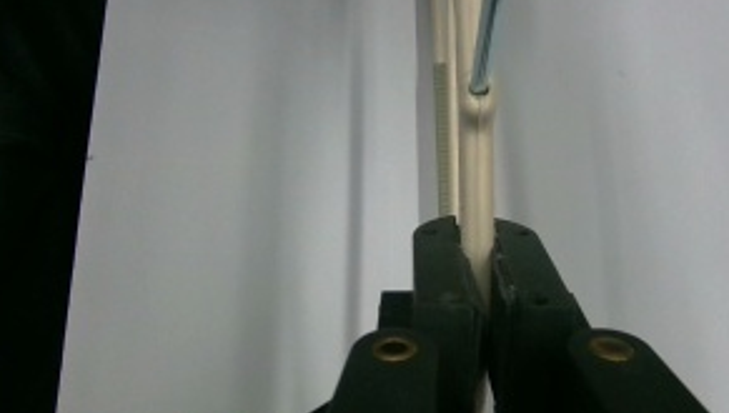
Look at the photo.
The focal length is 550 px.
the surface at [630, 224] distance from viewpoint	0.216 meters
range to the surface at [171, 156]	0.228 meters
depth reading for the surface at [592, 126]	0.229 meters
camera depth of the surface at [509, 183]	0.222 meters
distance from the surface at [284, 53] to the surface at [660, 73]	0.168 meters
estimated depth of the surface at [715, 133]	0.227 meters
distance camera to the surface at [660, 73]	0.236 meters
